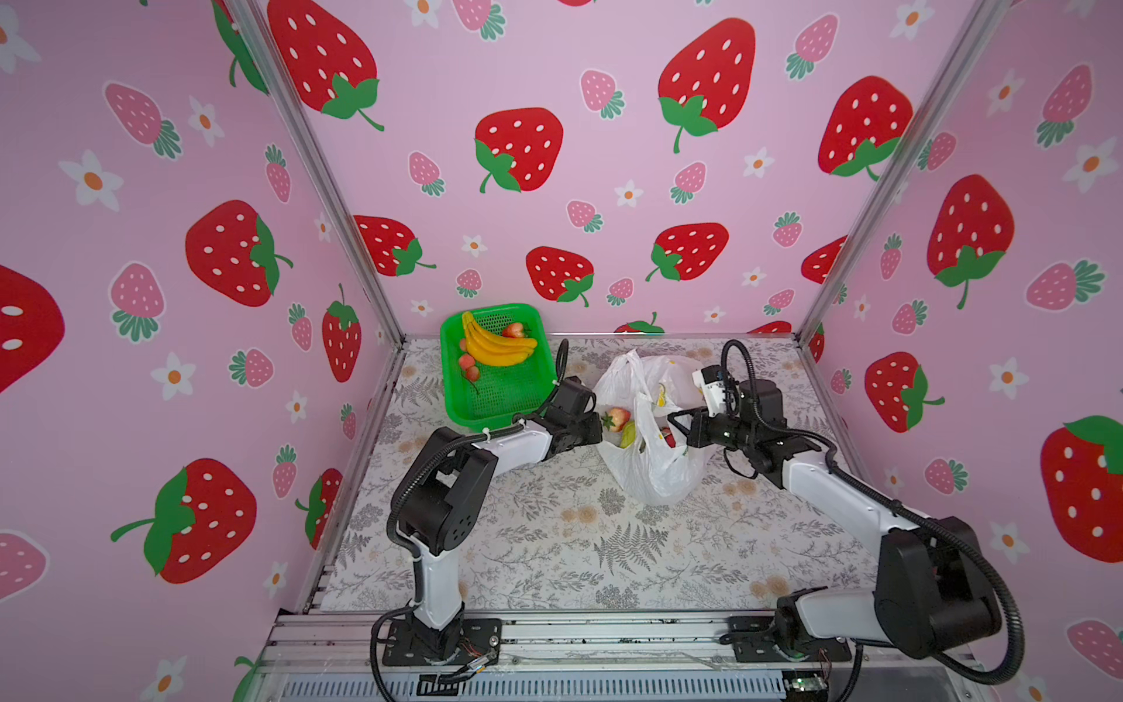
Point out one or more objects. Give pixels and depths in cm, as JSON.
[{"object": "yellow fake banana bunch", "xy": [488, 347], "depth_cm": 116.7}, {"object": "aluminium front rail frame", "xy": [314, 656], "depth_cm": 74.3}, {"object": "green plastic basket", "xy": [496, 367], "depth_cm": 114.6}, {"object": "red fake cherries", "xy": [469, 372], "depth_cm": 112.1}]
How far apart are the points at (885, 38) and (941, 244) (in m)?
0.377
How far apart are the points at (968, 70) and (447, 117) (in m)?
0.944
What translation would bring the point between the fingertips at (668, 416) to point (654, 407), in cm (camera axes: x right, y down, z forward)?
-2.2, -1.7, 3.3
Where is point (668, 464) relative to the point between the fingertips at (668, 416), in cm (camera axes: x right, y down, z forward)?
-0.8, 8.9, -3.3
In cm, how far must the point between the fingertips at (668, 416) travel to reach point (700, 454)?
10.1
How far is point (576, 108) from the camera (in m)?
0.825
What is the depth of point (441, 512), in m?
0.504
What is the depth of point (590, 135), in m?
0.859
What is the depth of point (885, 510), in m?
0.488
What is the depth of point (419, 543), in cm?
54.0
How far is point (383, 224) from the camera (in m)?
1.001
